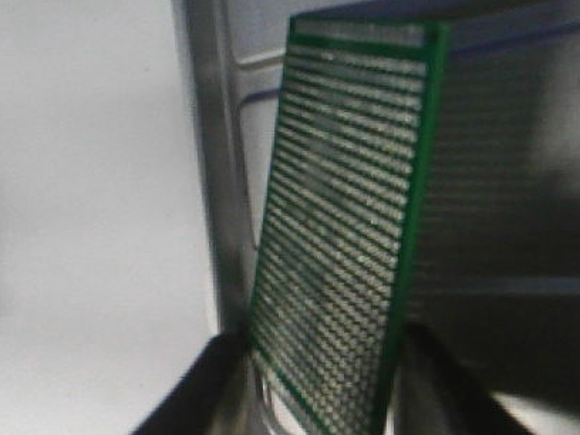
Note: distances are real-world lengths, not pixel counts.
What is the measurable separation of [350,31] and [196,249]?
3.19 inches

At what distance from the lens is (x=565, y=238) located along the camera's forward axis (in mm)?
120

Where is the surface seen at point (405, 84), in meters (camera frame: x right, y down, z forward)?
(0.018, -0.020, 0.106)

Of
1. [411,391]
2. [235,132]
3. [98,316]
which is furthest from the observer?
[98,316]

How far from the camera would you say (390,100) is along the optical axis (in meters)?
0.109

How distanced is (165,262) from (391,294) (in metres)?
0.096

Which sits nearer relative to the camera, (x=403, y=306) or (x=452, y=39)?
(x=403, y=306)

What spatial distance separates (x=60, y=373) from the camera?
225mm

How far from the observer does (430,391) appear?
0.299 feet

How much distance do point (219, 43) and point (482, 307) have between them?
85mm

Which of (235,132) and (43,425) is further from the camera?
(43,425)

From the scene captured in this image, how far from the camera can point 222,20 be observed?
164mm

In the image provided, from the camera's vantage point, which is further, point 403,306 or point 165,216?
point 165,216

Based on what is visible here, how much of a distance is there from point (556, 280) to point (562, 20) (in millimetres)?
45

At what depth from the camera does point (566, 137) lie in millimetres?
119

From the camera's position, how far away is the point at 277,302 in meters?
0.138

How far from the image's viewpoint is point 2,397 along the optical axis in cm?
24.9

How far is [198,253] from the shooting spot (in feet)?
0.595

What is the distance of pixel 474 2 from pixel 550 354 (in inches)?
2.54

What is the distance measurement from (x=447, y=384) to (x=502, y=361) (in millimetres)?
42

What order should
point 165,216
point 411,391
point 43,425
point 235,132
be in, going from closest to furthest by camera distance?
point 411,391, point 235,132, point 165,216, point 43,425

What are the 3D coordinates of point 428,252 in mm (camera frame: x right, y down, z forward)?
(27, 7, 136)

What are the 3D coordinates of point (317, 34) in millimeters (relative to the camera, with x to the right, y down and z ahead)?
(5, -35, 132)
